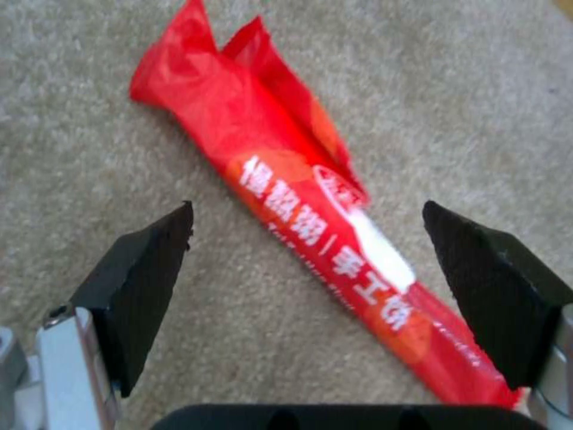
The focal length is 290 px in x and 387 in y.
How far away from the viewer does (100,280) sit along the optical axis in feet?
0.240

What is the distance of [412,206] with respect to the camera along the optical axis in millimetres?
207

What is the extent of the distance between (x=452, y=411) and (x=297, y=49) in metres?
0.206

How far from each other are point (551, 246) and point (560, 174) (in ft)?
0.256

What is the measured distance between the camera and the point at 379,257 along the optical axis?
0.486ft

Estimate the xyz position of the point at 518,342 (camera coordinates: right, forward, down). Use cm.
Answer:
(6.4, 7.9, 2.7)

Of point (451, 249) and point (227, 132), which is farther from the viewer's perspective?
point (227, 132)

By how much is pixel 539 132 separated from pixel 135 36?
1.214ft

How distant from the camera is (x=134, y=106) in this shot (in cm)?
16.6

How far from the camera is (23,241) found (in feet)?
0.423

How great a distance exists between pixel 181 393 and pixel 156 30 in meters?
0.163

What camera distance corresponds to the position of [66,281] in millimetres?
129

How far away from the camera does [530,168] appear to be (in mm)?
269

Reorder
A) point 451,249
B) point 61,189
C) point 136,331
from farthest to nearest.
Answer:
1. point 61,189
2. point 451,249
3. point 136,331

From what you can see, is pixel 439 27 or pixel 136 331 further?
pixel 439 27

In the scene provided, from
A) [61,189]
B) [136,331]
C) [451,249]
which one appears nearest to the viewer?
[136,331]

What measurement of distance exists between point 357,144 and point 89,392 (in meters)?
0.188

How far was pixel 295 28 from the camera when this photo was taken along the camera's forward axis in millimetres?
223

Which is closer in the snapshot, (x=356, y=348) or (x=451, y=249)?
(x=451, y=249)

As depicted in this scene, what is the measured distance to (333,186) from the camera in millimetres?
146

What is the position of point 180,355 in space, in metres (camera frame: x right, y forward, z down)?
(-0.049, 0.134, 0.049)

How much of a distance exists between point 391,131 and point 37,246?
0.729 ft

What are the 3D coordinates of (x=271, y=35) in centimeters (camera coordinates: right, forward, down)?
(-1.2, 21.3, -9.9)
